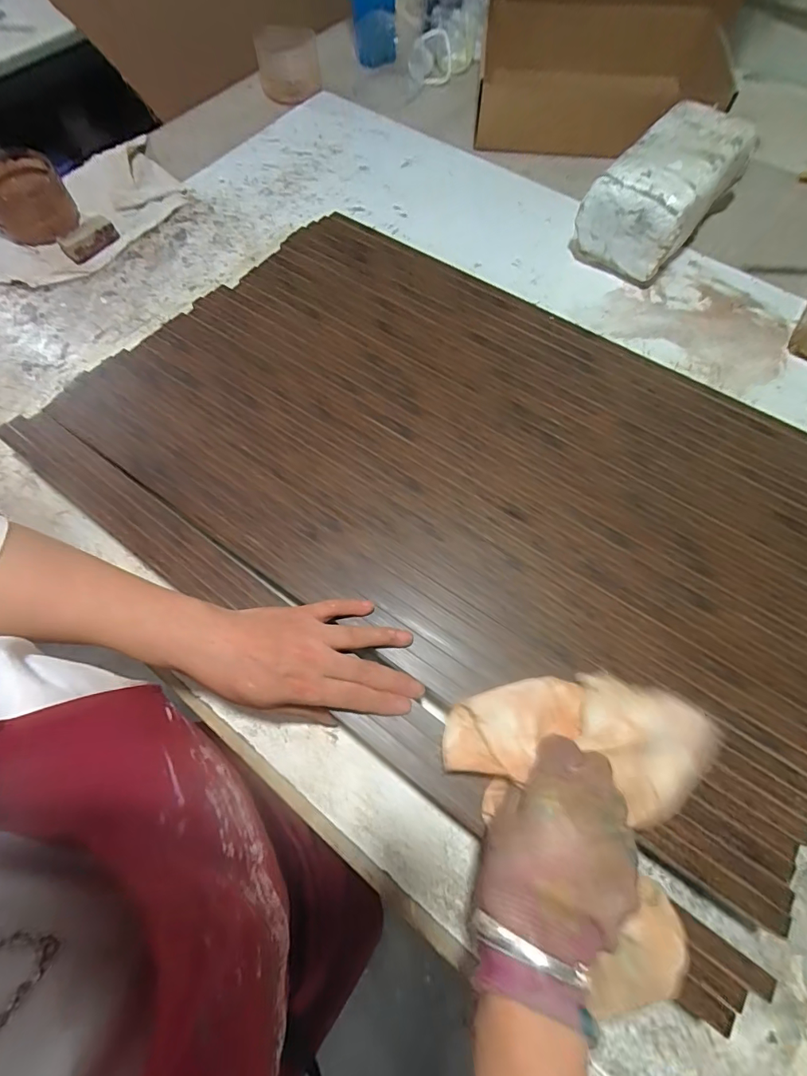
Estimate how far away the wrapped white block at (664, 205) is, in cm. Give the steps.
Opposite edges: (724, 112), (596, 265)
True size ≈ 26.2 cm
Size in pixels = √((724 − 596)² + (265 − 112)²) = 199 px
Focal length ≈ 450 px
Depth = focal length × true size ÷ size in pixels = 450 × 26.2 ÷ 199 = 59.2 cm
